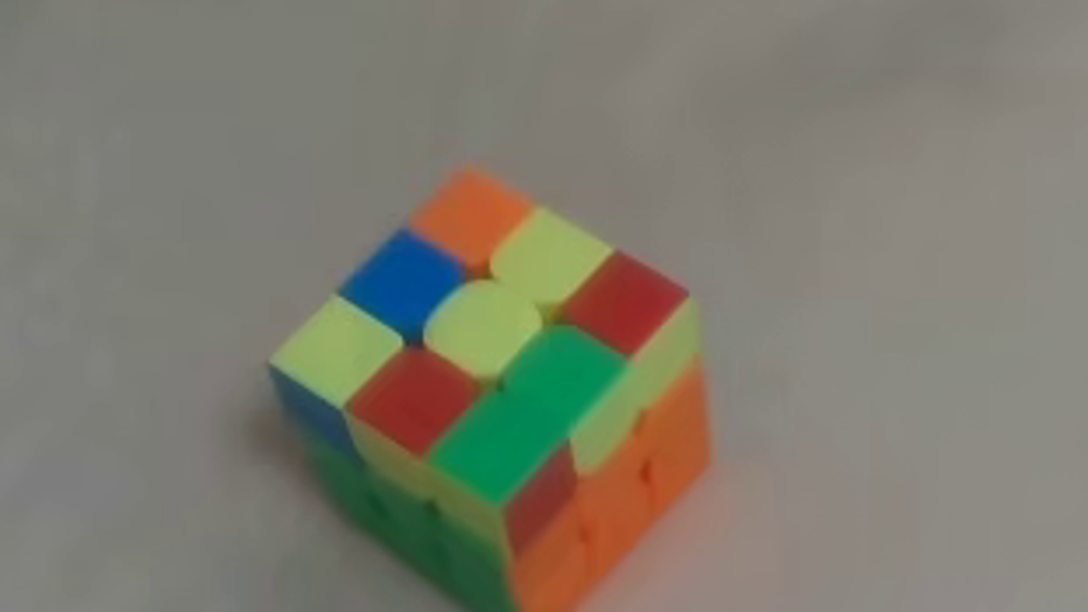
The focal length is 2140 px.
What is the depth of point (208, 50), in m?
0.498
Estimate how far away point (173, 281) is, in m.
0.460
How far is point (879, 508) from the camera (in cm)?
42.4
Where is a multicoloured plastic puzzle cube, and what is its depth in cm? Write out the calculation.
Pixel: (495, 393)
Edges: (364, 259), (650, 526)
Size in the image = √((650 - 364)² + (526 - 259)²) = 391 px
Actual size ≈ 7.5 cm
Distance from the camera = focal length × actual size / size in the image = 2140 × 7.5 / 391 = 41.0 cm
